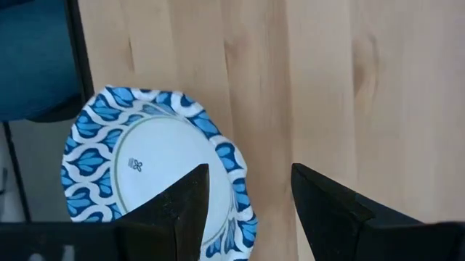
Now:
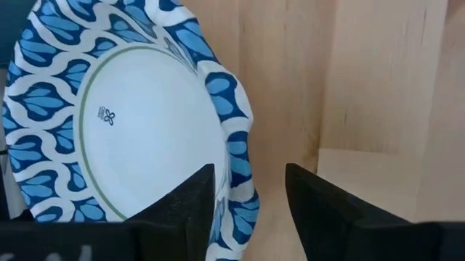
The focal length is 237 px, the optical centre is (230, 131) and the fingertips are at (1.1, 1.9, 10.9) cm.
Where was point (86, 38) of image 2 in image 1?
[122, 116]
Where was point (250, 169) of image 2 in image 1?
[249, 199]
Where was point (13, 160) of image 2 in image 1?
[71, 208]
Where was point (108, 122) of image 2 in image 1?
[137, 170]
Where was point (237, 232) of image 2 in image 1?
[245, 240]
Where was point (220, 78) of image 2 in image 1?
[224, 147]
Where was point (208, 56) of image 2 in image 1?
[215, 133]
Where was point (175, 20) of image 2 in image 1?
[192, 113]
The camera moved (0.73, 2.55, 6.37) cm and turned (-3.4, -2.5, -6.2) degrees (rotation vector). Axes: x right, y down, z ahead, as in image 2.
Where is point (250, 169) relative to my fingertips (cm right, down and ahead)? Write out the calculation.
Same point in image 1: (249, 199)
Lens distortion: small, but the shift is too small to rely on once the turn is undone
Depth by eye ≈ 9.6 cm
Right of the camera = (x - centre x) * depth / focal length = (250 - 230) * 9.6 / 237 = 0.8 cm
Down from the camera = (y - centre y) * depth / focal length = (169 - 131) * 9.6 / 237 = 1.5 cm
From the fingertips = (right, down, depth) - fingertips = (0.8, 1.5, 9.6) - (1.1, 1.9, 10.9) = (-0.3, -0.4, -1.3) cm
Between the fingers? yes
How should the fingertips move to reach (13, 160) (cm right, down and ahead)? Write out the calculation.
Same point in image 1: (71, 208)
Lens distortion: small
With the camera's turn undone = (71, 208) rotated by (3.4, 2.5, 6.2) degrees = (82, 175)
Shift in x = 82 - 13 = 69 px
Pixels from centre = 82 - 230 = -148 px
Depth = (focal length * move right - pixels from centre * move ahead) / shift = (237 * 0.73 - (-148) * 6.37) / 69 = (173.01 - (-942.76)) / 69 = 1115.77 / 69 = 16.2 cm
Right of the camera ≈ -15.1 cm
Down from the camera ≈ 2.0 cm
From the fingertips = (right, down, depth) - fingertips = (-15.1, 2.0, 16.2) - (1.1, 1.9, 10.9) = (-16.2, 0.1, 5.3) cm
Between the fingers? no
